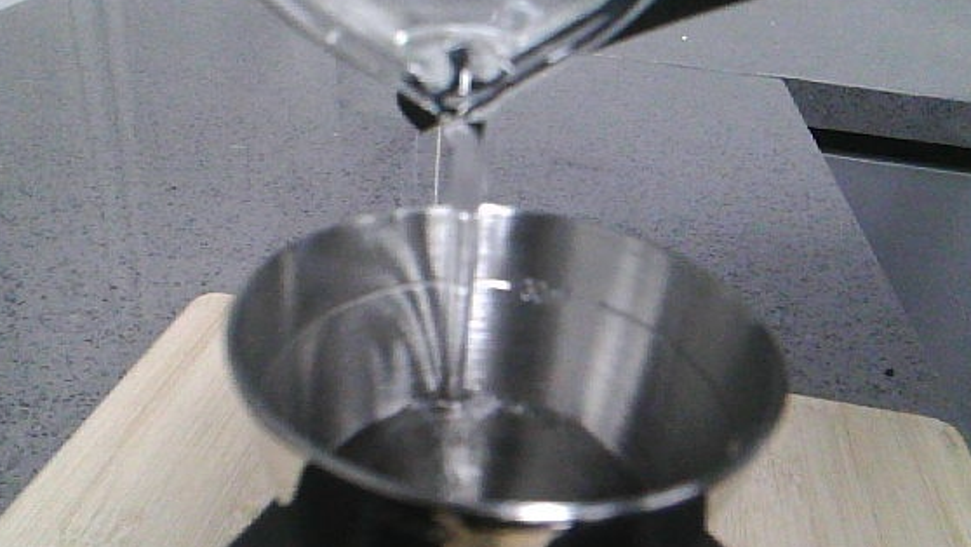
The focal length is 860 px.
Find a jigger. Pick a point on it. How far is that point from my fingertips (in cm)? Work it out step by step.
Where the fingertips would meet: at (471, 488), depth ≈ 11.6 cm
Jigger: at (467, 518), depth ≈ 5.4 cm
Forward = object depth − fingertip depth = 5.4 − 11.6 = -6.2 cm
Right of the fingertips ≈ 0.0 cm
Down from the fingertips ≈ -1.6 cm
Distance = √(forward² + right² + down²) = √((-6.2)² + 0.0² + (-1.6)²) = 6.4 cm
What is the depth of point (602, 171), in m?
0.510
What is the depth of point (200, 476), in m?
0.247
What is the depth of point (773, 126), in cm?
60.6
